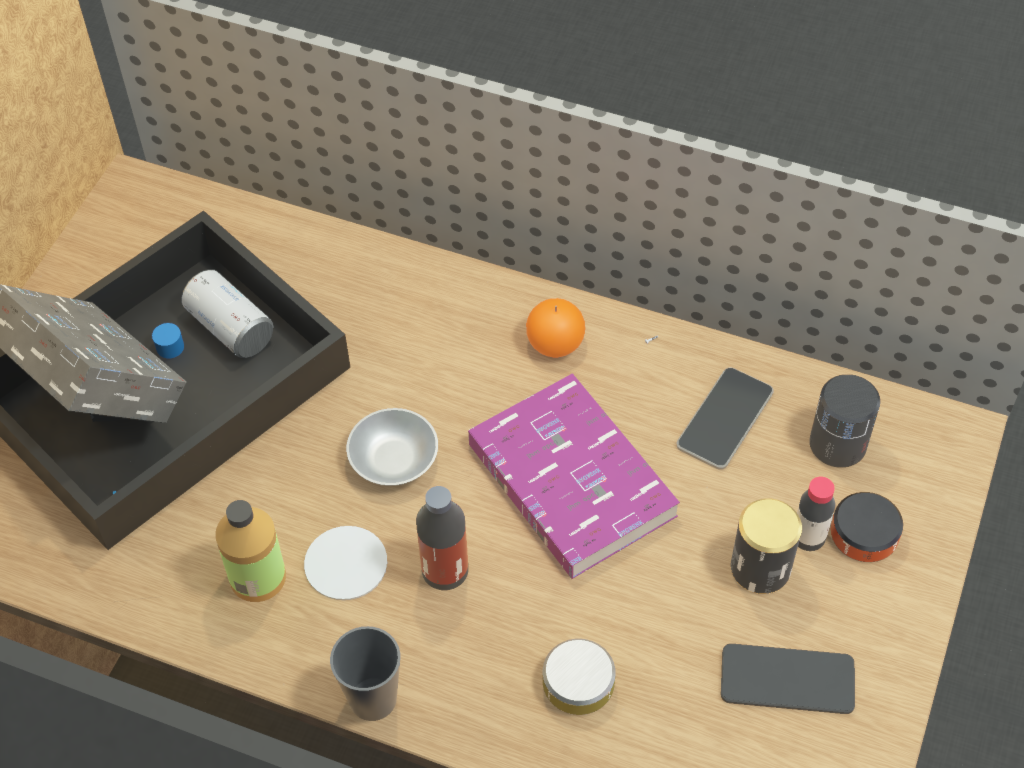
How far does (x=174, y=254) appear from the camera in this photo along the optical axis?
2275 millimetres

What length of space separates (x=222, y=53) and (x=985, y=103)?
6.889 feet

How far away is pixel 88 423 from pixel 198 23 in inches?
22.53

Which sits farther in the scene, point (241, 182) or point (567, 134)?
point (241, 182)

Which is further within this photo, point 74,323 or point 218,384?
point 218,384

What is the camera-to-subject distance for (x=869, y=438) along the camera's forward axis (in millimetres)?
2090

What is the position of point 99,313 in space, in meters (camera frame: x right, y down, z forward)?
(-0.539, -0.092, 2.161)

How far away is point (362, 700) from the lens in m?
1.863

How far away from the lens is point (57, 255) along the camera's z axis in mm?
2339

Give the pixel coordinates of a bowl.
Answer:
(392,446)

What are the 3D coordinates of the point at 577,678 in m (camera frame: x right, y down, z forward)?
(0.076, 0.341, 1.918)

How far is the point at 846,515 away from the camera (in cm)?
203.8

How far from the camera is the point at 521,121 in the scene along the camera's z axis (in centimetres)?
218.9

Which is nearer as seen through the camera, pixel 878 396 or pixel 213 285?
pixel 878 396

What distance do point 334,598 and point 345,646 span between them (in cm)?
14.3

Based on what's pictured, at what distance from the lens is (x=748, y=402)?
7.119 ft

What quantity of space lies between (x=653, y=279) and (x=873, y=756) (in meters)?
0.762

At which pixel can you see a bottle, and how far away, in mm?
[442, 540], 1926 mm

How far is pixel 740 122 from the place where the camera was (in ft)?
12.326
